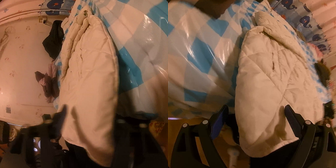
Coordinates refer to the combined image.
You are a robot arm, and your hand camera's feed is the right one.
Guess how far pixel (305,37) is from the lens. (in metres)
~1.015 metres

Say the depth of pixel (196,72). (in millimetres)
~102 millimetres

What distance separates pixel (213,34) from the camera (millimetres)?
~121 millimetres

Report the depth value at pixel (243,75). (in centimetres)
~12.2 centimetres

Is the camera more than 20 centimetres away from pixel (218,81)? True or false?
false

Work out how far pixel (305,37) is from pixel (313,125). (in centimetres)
~157.0 centimetres

